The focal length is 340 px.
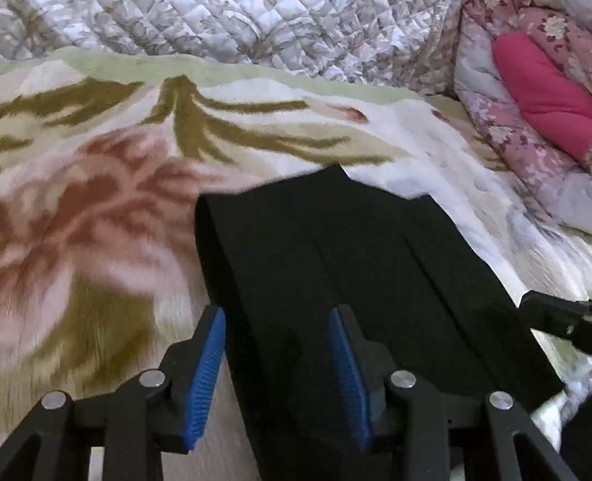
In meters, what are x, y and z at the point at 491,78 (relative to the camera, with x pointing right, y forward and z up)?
(0.357, 0.482, 0.283)

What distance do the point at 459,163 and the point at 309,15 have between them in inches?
11.05

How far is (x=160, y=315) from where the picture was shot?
0.158m

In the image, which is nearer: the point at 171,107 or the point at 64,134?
the point at 64,134

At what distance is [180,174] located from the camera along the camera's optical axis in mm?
232

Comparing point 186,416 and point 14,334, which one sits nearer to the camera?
point 186,416

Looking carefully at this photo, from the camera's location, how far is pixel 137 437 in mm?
56

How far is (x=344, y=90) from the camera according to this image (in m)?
0.436

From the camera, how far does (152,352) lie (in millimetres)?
144

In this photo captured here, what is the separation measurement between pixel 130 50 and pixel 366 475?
0.484 m

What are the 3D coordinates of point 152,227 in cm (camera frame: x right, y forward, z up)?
(-8.6, 18.9, 0.7)

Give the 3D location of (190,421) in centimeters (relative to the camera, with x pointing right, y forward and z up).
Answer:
(-2.4, 6.9, -4.3)

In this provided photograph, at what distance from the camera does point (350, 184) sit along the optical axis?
0.829ft

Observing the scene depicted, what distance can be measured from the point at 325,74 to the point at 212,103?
23.5 cm

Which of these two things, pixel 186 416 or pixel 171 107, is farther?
pixel 171 107

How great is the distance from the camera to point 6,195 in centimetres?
17.3

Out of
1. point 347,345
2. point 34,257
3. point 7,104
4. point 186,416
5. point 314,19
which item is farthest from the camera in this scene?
point 314,19

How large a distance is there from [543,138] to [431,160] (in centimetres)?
26.2

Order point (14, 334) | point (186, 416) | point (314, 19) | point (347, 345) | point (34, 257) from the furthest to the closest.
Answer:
point (314, 19) → point (34, 257) → point (14, 334) → point (347, 345) → point (186, 416)

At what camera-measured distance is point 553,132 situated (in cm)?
40.1

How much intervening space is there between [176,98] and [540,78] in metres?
0.525

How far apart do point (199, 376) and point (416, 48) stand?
1.924 feet

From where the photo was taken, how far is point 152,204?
202mm
